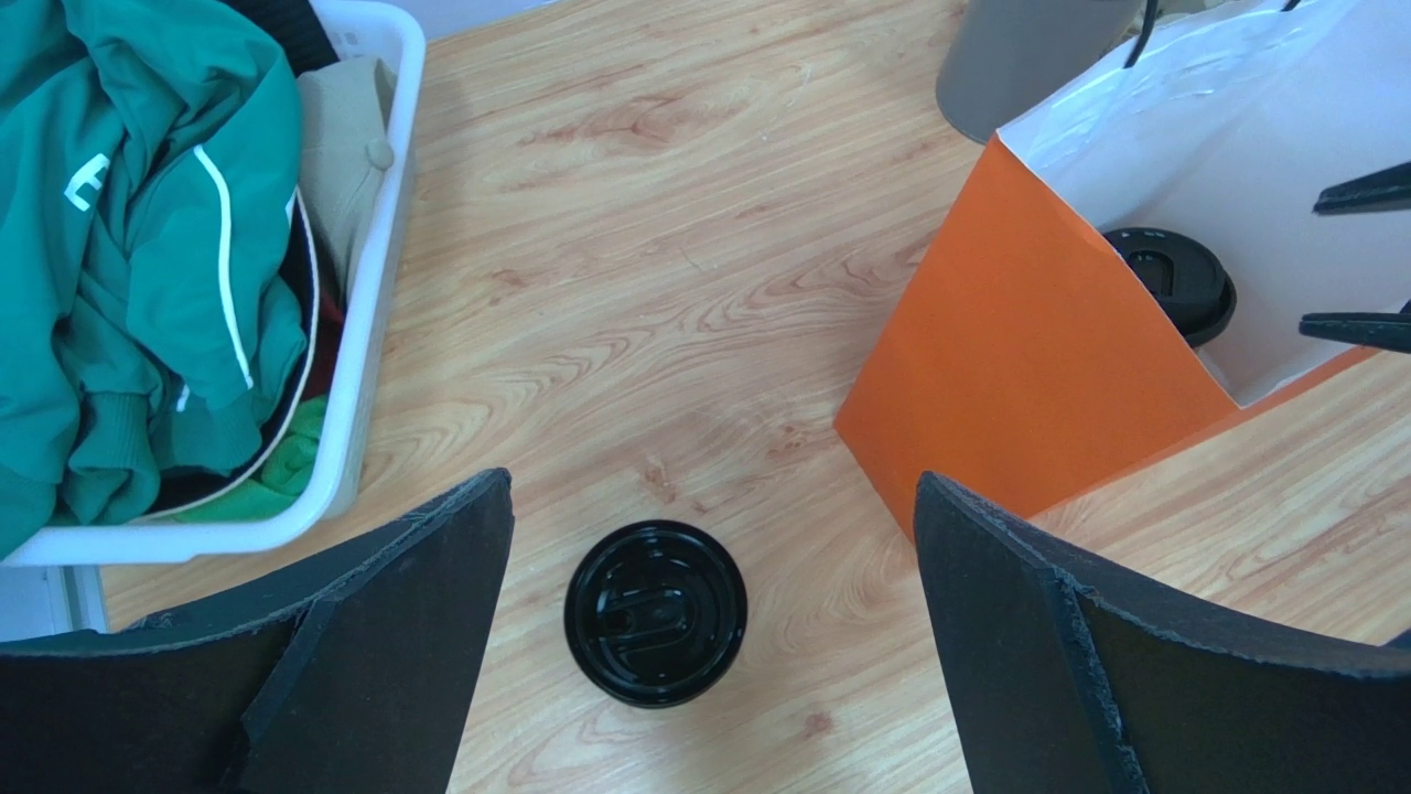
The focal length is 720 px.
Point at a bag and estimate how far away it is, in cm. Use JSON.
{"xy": [1036, 384], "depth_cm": 26.2}
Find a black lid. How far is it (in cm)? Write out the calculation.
Location: (654, 608)
Opposite edges: (602, 688), (710, 537)
Size in the image = √((710 − 602)² + (688 − 537)²) = 186 px
Real size ≈ 8.9 cm
Depth = focal length × real size ÷ size in the image = 720 × 8.9 ÷ 186 = 34.5 cm
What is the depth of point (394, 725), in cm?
9.5
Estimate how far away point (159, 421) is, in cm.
34.1
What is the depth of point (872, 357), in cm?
37.6
